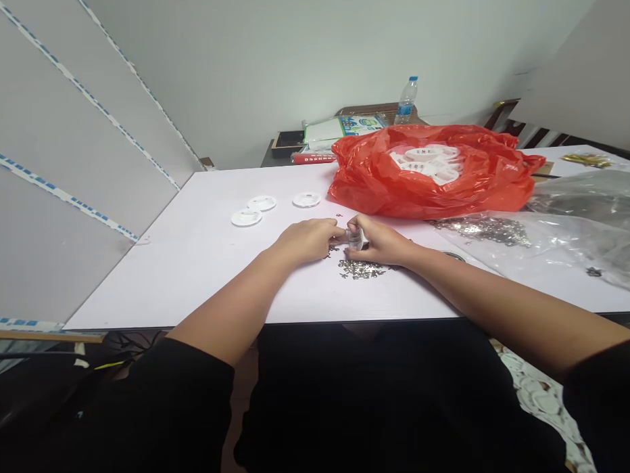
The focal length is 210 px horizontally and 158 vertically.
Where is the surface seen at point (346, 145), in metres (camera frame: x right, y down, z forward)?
(0.074, -0.282, 0.501)

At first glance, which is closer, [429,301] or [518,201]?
[429,301]

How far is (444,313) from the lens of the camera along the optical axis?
0.292 m

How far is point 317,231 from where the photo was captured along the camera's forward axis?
0.311 m

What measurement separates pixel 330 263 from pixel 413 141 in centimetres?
44.7

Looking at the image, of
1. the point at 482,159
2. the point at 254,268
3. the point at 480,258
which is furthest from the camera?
the point at 482,159

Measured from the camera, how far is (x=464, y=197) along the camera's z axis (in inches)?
12.84

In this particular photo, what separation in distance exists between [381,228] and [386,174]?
12.1 centimetres

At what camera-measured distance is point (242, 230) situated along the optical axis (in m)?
0.444

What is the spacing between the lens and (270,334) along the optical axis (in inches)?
17.79

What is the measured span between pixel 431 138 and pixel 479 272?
457 millimetres

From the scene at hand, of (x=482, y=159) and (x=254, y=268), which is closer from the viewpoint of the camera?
(x=254, y=268)

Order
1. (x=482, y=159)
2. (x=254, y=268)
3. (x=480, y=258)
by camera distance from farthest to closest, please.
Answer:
(x=482, y=159)
(x=480, y=258)
(x=254, y=268)

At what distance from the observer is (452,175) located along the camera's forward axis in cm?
40.1

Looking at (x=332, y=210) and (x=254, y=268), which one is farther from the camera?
(x=332, y=210)

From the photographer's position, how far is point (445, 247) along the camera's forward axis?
15.00 inches

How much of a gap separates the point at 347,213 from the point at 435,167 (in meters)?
0.214

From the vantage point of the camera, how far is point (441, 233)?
40.7 cm

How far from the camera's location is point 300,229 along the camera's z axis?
1.069 ft

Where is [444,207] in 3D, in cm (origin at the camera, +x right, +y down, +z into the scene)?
(22.2, -6.5, 37.1)

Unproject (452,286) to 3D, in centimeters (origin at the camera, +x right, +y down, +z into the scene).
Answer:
(17.1, 8.3, 26.8)

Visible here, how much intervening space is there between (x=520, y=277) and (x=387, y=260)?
0.201 metres

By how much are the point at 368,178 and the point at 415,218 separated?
0.144 m
